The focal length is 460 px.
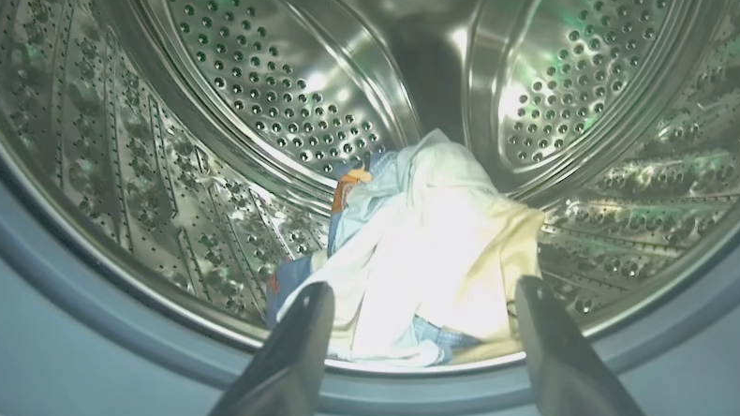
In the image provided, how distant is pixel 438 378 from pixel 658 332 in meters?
0.11

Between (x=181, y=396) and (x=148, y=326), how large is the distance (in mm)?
37

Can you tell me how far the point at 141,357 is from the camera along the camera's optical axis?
8.35 inches

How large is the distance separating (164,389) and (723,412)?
214mm

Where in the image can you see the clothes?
(418, 276)

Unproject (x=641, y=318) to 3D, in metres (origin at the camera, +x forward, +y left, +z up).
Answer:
(0.177, -0.112, -0.046)

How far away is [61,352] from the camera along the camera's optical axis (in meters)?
0.18

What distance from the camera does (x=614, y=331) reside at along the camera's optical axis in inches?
7.37

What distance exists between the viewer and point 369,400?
0.22 m

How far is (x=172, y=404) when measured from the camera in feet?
0.67

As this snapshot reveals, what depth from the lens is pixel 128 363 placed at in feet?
0.68

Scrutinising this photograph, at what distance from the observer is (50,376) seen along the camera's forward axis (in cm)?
17.5

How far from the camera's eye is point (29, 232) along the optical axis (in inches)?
7.57

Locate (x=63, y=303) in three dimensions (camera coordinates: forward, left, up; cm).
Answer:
(19.8, 12.2, -3.8)

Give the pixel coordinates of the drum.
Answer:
(259,69)
